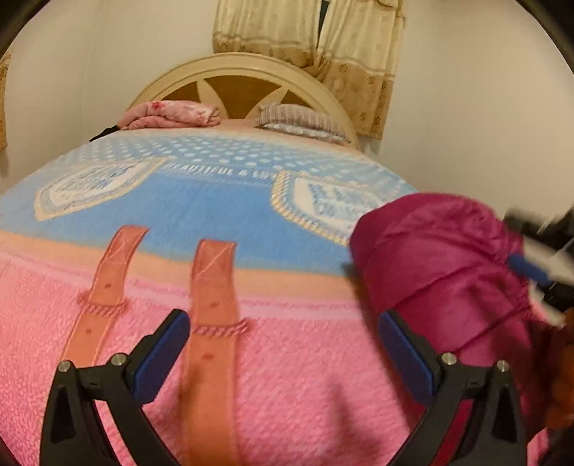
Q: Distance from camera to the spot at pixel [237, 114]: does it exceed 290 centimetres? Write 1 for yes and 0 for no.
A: 0
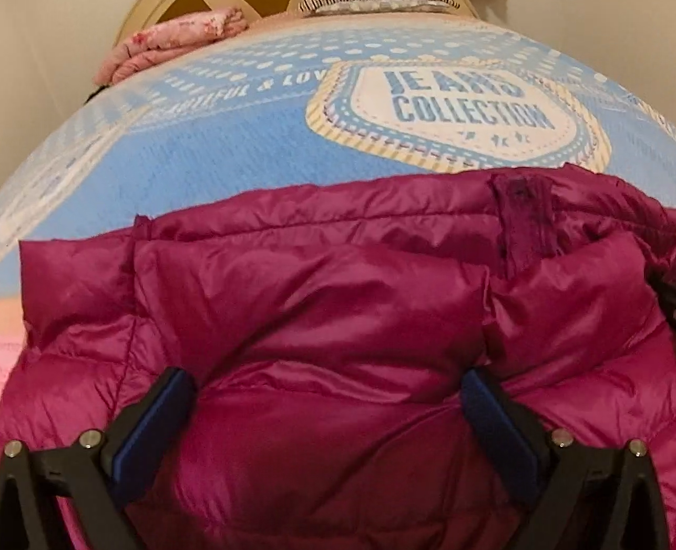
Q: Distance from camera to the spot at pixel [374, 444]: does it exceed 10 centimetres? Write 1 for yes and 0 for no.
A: 0
